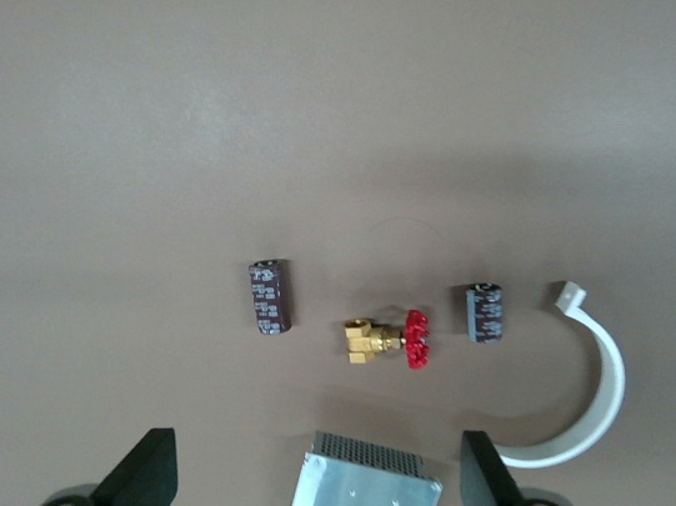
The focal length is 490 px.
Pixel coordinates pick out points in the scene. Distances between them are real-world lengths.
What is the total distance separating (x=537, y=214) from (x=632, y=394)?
0.201 metres

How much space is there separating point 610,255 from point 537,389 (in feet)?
0.459

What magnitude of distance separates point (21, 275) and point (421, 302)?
369 mm

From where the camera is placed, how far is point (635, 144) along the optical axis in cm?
40.0

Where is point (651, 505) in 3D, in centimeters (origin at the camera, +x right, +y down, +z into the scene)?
(31.7, 25.5, 46.8)

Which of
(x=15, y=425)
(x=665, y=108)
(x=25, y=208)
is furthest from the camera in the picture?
(x=15, y=425)

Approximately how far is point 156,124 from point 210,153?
5.0cm

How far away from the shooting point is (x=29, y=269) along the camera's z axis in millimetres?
447

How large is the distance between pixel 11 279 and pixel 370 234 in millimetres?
333

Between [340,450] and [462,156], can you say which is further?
[340,450]

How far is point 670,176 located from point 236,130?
36.9 centimetres

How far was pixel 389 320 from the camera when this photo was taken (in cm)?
44.2

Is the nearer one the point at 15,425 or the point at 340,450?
the point at 340,450

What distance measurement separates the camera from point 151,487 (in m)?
0.131

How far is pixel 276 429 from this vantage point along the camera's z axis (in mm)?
471

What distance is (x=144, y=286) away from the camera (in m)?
0.447

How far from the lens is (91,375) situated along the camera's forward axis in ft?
1.533

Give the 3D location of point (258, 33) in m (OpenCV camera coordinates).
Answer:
(-0.064, -0.177, 0.397)

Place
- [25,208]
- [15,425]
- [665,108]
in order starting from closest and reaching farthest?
[665,108] → [25,208] → [15,425]

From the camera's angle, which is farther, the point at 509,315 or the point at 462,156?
the point at 509,315

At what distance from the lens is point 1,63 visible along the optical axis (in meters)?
0.411

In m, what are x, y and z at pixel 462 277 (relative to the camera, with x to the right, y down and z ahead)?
(0.112, 0.023, 0.431)

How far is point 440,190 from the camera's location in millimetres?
416
